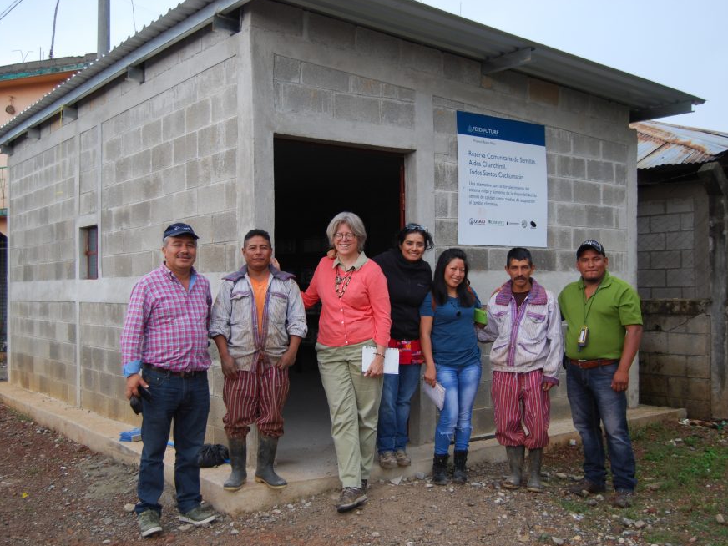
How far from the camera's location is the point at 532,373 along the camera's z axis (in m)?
4.96

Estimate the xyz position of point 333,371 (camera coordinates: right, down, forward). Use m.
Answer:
(-0.20, 0.66, 4.74)

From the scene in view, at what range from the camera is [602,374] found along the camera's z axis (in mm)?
4844

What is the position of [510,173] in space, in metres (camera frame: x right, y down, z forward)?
(1.36, -0.92, 6.56)

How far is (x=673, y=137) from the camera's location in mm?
9731

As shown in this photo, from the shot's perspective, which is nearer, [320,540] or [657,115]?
[320,540]

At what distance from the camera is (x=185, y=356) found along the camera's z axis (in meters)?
4.28

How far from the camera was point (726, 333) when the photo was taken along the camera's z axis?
7549 millimetres

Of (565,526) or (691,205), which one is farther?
(691,205)

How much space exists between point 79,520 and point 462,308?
3050 mm

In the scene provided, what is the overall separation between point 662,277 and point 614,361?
4375mm

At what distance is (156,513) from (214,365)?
124 centimetres

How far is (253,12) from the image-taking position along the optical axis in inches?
197

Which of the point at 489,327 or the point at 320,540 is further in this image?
the point at 489,327

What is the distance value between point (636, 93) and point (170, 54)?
4.62 metres

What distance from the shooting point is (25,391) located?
9138 millimetres

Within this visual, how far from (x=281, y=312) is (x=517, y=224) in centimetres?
288

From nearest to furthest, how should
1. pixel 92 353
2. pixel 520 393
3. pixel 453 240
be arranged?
pixel 520 393 < pixel 453 240 < pixel 92 353

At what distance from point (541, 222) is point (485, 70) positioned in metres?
1.53

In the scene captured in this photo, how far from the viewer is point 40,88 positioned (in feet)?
51.8

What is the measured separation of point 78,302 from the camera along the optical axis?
763cm

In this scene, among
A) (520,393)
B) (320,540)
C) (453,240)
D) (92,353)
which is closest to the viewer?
(320,540)

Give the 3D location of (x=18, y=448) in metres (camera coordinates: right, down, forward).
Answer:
(-3.37, 1.72, 6.85)
